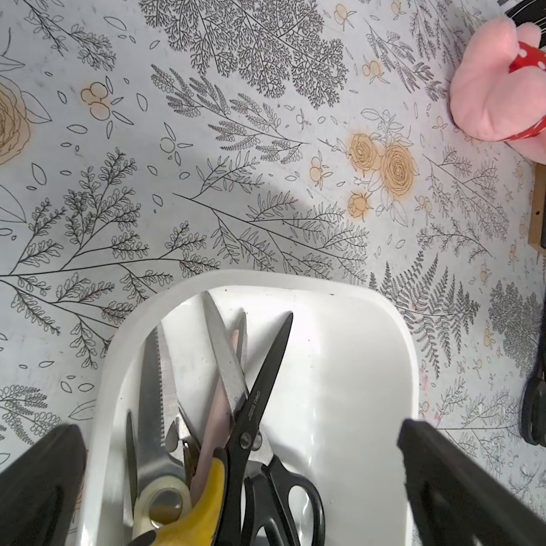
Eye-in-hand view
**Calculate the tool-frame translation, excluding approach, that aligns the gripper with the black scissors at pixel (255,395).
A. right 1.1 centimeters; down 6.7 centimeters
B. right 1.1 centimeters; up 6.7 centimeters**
A. right 1.1 centimeters; down 6.7 centimeters

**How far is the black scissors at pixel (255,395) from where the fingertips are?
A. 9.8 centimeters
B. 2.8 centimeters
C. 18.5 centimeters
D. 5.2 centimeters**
A. 9.8 centimeters

